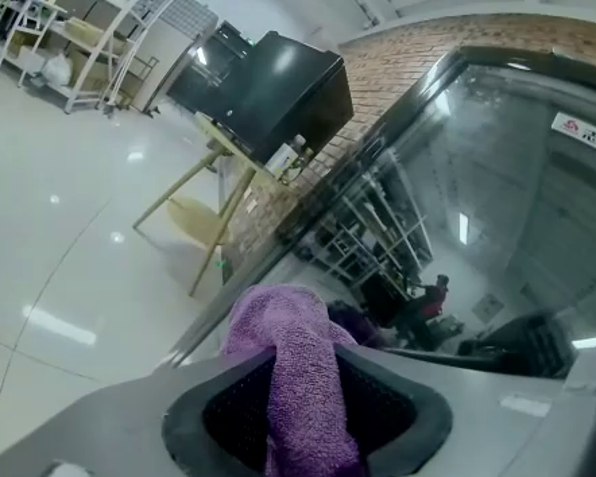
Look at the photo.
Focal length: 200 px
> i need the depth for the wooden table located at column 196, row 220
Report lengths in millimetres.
Around 971 mm.
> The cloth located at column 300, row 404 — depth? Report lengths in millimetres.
Around 76 mm.
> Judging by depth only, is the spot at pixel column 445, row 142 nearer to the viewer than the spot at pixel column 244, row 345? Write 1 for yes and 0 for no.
0
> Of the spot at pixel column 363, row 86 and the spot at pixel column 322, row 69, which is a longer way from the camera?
The spot at pixel column 363, row 86.
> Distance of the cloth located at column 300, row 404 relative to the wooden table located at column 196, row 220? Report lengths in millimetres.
Around 1048 mm.
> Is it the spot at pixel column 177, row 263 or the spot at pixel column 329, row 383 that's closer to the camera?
The spot at pixel column 329, row 383.
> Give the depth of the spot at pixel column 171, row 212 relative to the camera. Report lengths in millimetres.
Around 895 mm.
